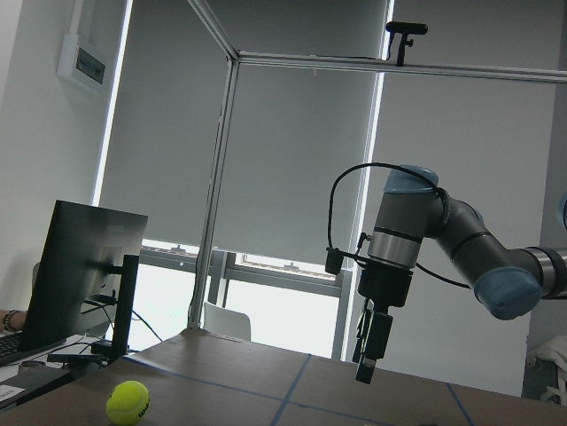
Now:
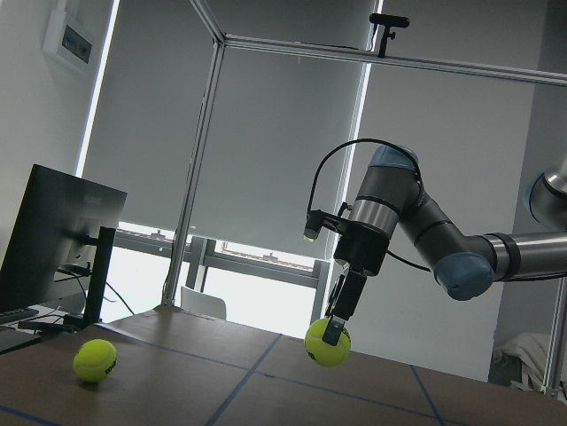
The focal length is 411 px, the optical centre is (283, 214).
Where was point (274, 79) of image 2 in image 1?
[287, 88]
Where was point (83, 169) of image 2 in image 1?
[101, 190]
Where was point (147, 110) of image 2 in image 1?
[162, 126]
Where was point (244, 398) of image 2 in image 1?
out of view
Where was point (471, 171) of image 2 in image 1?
[494, 172]
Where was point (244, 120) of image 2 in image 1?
[258, 131]
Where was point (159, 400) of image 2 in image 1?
out of view
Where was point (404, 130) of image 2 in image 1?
[422, 132]
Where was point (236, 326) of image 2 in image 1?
[264, 347]
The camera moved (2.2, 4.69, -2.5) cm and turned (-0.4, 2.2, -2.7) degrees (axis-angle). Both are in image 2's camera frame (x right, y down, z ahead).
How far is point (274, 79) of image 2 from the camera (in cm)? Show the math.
In image 1: (287, 88)
Lens distortion: small
Without the rotation = (287, 88) rotated by (0.4, -2.2, 2.7) degrees = (277, 85)
Parallax in y = 85 - 79 = 6 px, too small to triangulate
Depth by eye ≈ 263.5 cm
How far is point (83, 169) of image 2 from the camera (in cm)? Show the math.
In image 1: (101, 190)
Lens distortion: small
Without the rotation = (101, 190) rotated by (0.4, -2.2, 2.7) degrees = (83, 178)
Parallax in y = 178 - 169 = 9 px, too small to triangulate
Depth by eye ≈ 270.3 cm
